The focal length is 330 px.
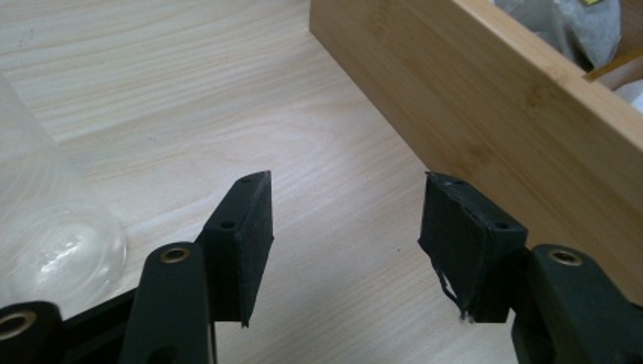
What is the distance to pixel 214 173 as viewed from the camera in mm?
160

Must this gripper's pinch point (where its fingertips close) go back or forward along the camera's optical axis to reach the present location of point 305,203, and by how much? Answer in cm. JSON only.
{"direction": "forward", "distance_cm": 4.2}

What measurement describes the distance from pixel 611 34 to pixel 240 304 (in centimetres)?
15.5

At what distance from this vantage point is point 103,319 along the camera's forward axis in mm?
62

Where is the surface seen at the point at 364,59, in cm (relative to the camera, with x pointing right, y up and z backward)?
(2.4, 6.7, -18.1)

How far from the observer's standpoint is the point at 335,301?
0.438 feet

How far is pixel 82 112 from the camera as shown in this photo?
17.3 centimetres

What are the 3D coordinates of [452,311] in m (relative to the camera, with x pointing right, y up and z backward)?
(0.054, -0.053, -0.135)

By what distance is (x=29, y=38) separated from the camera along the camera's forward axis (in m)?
0.200

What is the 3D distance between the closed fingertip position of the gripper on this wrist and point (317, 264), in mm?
40

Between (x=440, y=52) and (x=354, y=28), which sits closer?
(x=440, y=52)

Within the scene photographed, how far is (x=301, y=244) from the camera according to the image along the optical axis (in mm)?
145

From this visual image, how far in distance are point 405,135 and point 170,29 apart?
166 millimetres

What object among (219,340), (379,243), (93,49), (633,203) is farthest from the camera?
(93,49)

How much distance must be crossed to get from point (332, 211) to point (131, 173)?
0.098 m

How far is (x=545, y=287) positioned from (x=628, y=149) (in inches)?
2.33

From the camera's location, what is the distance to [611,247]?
105mm

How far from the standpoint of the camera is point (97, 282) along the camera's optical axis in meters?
0.128

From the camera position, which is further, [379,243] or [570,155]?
[379,243]

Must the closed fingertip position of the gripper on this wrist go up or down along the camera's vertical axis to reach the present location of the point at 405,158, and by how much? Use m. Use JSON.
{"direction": "up", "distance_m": 0.020}

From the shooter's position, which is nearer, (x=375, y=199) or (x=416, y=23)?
(x=416, y=23)

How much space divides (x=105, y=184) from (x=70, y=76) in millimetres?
82

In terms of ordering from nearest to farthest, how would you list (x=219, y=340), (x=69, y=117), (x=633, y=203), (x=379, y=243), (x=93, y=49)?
(x=633, y=203)
(x=219, y=340)
(x=379, y=243)
(x=69, y=117)
(x=93, y=49)

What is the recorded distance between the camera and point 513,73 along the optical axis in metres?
0.110

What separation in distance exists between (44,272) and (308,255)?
105 mm

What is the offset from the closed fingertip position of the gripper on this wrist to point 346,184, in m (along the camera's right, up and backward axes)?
(0.003, 0.006, -0.049)

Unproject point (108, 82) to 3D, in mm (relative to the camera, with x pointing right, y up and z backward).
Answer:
(-121, 57, -186)
